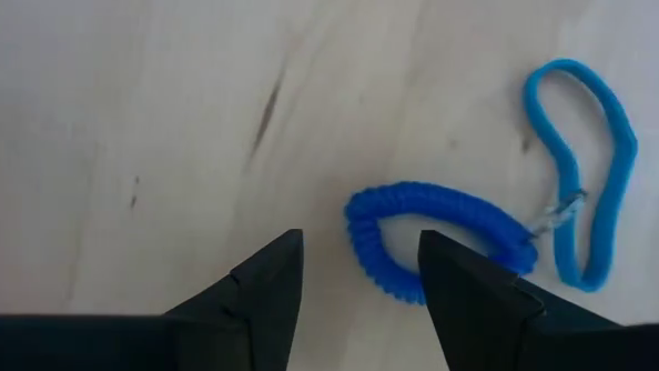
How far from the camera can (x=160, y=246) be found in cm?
11.9

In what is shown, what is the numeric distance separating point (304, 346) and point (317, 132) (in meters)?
0.071

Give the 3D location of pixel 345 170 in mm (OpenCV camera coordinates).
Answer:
(5, -5, 120)

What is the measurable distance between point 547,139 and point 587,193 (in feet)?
0.077

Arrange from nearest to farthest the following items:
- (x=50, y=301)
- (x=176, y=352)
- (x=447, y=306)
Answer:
1. (x=176, y=352)
2. (x=447, y=306)
3. (x=50, y=301)

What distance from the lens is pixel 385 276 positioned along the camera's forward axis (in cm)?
11.7

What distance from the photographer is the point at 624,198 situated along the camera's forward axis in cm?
12.2

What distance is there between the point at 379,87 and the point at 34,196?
0.121 metres

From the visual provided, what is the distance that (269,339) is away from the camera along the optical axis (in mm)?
68

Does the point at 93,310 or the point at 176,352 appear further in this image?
the point at 93,310

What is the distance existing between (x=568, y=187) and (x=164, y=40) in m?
0.144

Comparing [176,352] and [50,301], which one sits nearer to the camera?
[176,352]

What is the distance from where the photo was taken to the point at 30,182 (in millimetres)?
118

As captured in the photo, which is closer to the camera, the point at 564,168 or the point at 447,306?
the point at 447,306

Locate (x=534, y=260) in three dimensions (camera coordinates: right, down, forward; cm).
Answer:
(6.7, 2.5, 11.8)

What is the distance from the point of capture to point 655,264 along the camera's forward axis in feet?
0.401

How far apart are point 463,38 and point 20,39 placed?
0.489ft

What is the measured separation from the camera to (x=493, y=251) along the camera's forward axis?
11.9 cm

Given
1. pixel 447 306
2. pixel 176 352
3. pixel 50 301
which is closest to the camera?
pixel 176 352

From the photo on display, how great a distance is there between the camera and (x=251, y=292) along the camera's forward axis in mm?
66

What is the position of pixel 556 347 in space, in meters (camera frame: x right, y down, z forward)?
(0.033, 0.023, 0.052)

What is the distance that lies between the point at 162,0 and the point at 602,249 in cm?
17.0

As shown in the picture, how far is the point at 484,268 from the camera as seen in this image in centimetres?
7.9
